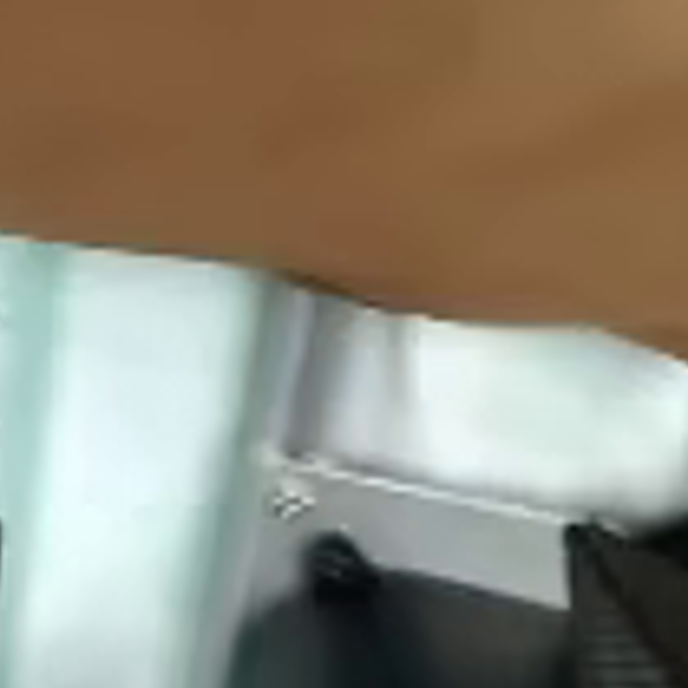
Point (350, 488) is at a depth of 45.7 centimeters.
The z-distance from the camera to point (501, 180) is 39.8 centimeters.
From where the picture was taken, point (68, 167) is about 39.6 centimeters away.
The picture puts point (429, 304) at a depth of 41.8 centimeters.
The actual distance between point (547, 448) and point (311, 586) is close to 8.5 centimeters.
The estimated depth of point (311, 586) from the camera is 46.9 centimeters.
